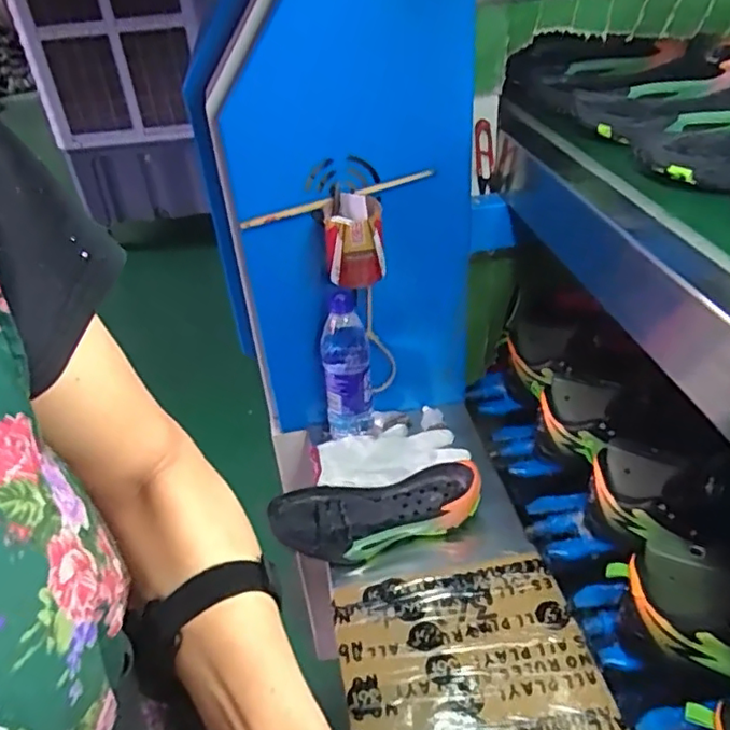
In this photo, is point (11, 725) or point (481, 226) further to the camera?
point (481, 226)

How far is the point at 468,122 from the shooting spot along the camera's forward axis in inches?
29.87

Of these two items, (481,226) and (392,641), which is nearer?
(392,641)

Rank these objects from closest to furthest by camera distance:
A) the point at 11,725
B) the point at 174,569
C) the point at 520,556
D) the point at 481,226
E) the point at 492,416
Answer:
the point at 11,725, the point at 174,569, the point at 520,556, the point at 481,226, the point at 492,416

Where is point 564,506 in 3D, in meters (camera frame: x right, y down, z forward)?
(0.253, 0.179, 0.821)

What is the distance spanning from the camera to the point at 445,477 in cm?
79.5

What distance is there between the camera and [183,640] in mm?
341

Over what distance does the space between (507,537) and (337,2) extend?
65.2cm

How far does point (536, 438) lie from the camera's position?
2.946ft

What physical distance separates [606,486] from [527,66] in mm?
563

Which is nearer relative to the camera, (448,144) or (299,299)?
(448,144)

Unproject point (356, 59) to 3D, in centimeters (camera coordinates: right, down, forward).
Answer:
(-1.0, -36.8, 78.6)

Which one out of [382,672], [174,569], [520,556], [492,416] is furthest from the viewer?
[492,416]

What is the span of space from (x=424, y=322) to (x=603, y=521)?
35.1 centimetres

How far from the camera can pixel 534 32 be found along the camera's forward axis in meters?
0.723

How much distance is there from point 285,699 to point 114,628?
9.2 cm

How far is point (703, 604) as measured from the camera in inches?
23.37

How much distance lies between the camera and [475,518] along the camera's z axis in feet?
2.627

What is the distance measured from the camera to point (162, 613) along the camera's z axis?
1.175 feet

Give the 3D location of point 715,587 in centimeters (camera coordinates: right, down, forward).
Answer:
(31.7, 20.1, 58.5)

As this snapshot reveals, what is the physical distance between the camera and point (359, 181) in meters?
0.756

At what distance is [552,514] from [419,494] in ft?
0.562

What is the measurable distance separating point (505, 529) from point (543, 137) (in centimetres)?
46.8
